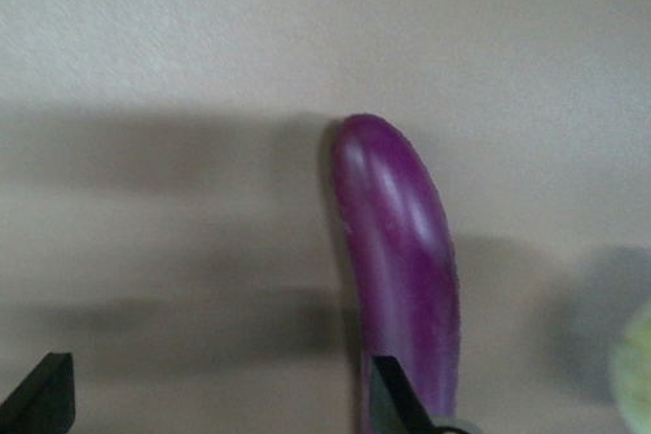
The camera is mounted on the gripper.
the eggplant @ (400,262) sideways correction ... right 6 cm
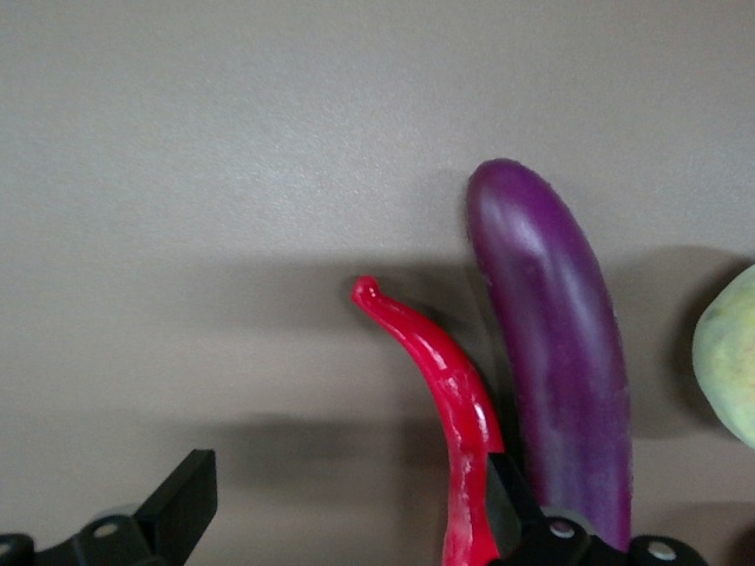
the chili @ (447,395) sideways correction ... right 4 cm
